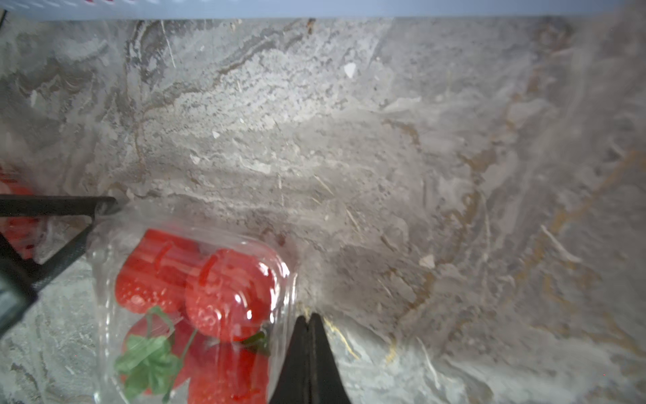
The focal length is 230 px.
Input: Tell me how far into the scene the surface at x=322, y=98 sits, measured from the camera. Reply in plain English.
Output: Estimated at 10.8cm.
Input: Need depth of the surface at x=247, y=208 from the camera. Reply in plain English.
Output: The surface at x=247, y=208 sits about 12.6cm away.
Input: Is it the case that the surface at x=150, y=169 lies farther from the camera than the surface at x=344, y=52?
Output: yes
Input: Between the surface at x=562, y=359 and the surface at x=95, y=330, which is nearer the lens? Reply in plain English.
Output: I'd say the surface at x=562, y=359.
Input: what is distance of the surface at x=224, y=171 to the camera
Reply in plain English.
Output: About 12.8cm from the camera.
Input: So how far is the surface at x=562, y=359 from the surface at x=150, y=169? Reply in plain English.
Output: Around 22.3cm, point to point.
